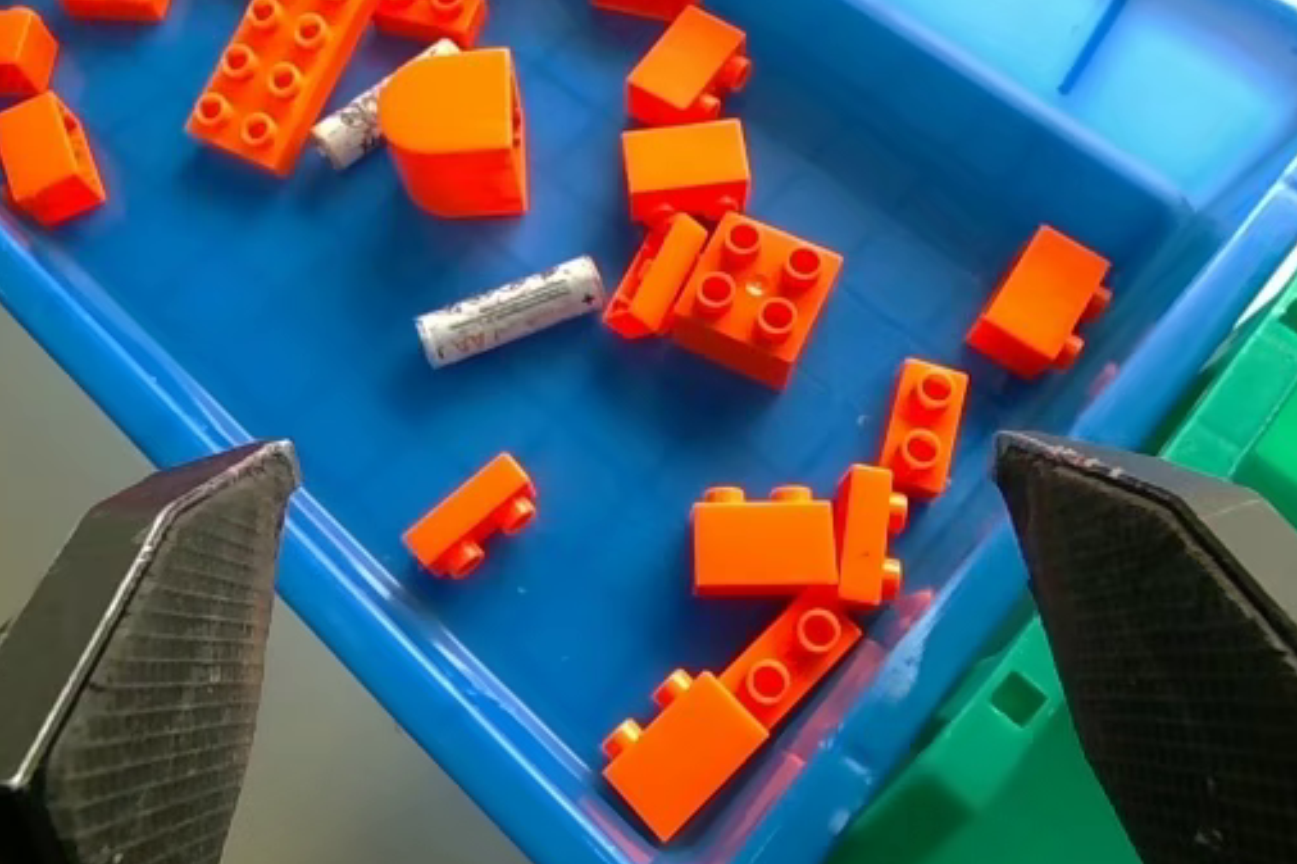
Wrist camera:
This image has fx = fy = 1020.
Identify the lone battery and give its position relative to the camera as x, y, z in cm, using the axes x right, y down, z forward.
(-1.4, -2.0, 24.5)
